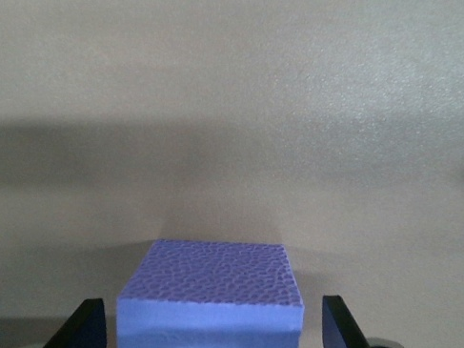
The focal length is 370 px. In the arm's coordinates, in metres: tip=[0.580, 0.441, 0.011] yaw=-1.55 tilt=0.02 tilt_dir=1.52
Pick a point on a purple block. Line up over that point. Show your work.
Purple block: pixel (208, 315)
Where the gripper would land: (214, 303)
Offset right in the picture ≈ 0.002 m
Offset up in the picture ≈ 0.020 m (measured in the arm's xy plane; from this camera angle, the point appears below the landing spot)
Picture right, in the arm's axes = (cos(yaw), sin(yaw)) = (cos(-1.55), sin(-1.55)) = (0.021, -1.000)
Picture up, in the arm's axes = (-sin(yaw), cos(yaw)) = (1.000, 0.021)
Move = offset right × picture right + offset up × picture up = 0.002 × (0.021, -1.000) + 0.020 × (1.000, 0.021) = (0.020, -0.002) m
New position = tip + move = (0.580, 0.441) + (0.020, -0.002) = (0.600, 0.439) m
Length of the move = √(0.020² + (-0.002)²) = 0.02010 m
Already lined up (within 0.02 m)? 0.02010 ≥ 0.02, so no
